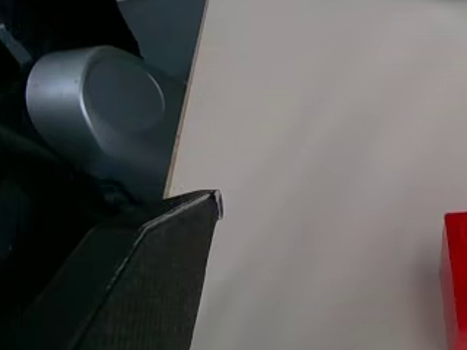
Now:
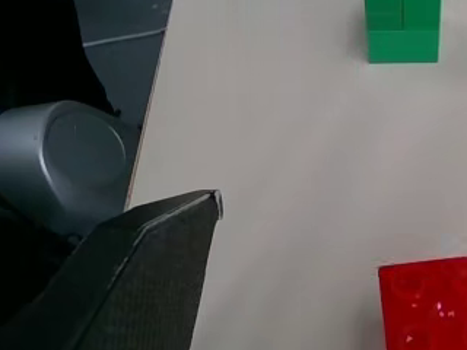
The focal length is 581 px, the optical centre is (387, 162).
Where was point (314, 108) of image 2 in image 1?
[368, 54]
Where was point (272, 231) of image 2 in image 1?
[324, 177]
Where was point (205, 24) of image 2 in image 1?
out of view
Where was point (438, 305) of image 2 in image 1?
out of view
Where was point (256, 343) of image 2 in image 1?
[308, 289]
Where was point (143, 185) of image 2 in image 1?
[192, 126]
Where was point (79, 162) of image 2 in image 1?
[119, 108]
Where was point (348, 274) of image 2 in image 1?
[403, 224]
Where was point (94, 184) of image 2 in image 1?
[133, 131]
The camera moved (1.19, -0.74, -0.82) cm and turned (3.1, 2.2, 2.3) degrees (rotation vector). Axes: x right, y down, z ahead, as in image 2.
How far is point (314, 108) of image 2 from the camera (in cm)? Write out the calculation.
Match in image 1: (368, 54)
Lens distortion: small
Without the rotation = (368, 54) rotated by (-3.1, -2.2, -2.3) degrees = (342, 87)
Disparity in x = 342 - 314 = 28 px
Pixels from centre = 342 - 387 = -45 px
Depth = (focal length · move right - pixels from centre · move ahead) / disparity = (581 · 1.19 - (-45) · (-0.82)) / 28 = (691.39 - 36.9) / 28 = 654.49 / 28 = 23.4 cm
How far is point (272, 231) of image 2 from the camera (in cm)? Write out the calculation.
Match in image 1: (324, 177)
Lens distortion: small
Without the rotation = (324, 177) rotated by (-3.1, -2.2, -2.3) degrees = (302, 212)
Disparity in x = 302 - 272 = 30 px
Pixels from centre = 302 - 387 = -85 px
Depth = (focal length · move right - pixels from centre · move ahead) / disparity = (581 · 1.19 - (-85) · (-0.82)) / 30 = (691.39 - 69.7) / 30 = 621.69 / 30 = 20.7 cm
